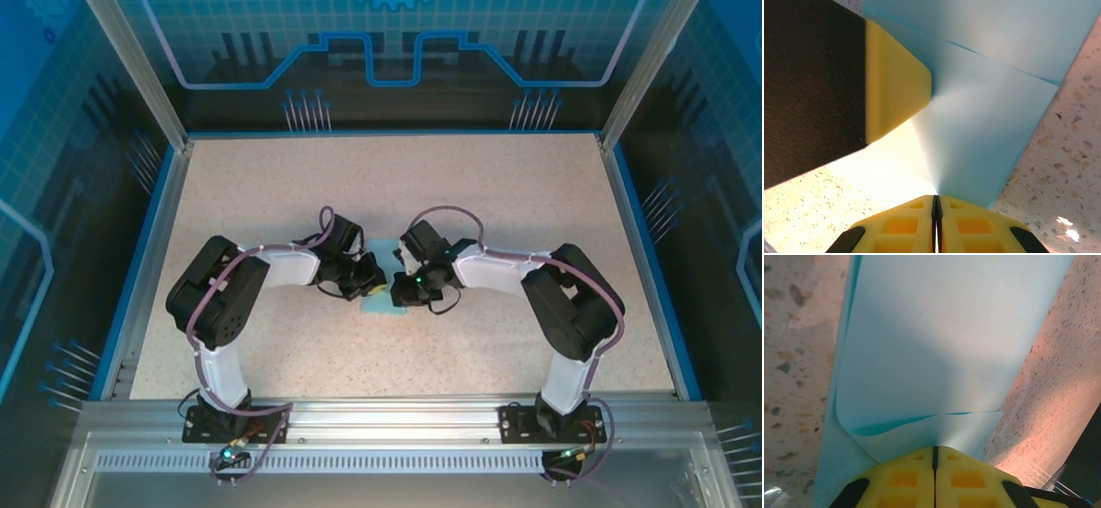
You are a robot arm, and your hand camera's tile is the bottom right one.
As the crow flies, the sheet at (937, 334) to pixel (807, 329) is 3.7 centimetres.
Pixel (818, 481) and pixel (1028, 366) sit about 11.8 centimetres from each other.
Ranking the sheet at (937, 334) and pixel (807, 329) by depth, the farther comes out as the sheet at (937, 334).
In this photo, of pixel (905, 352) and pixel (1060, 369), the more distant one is pixel (1060, 369).
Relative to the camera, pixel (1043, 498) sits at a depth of 11.3 centimetres.
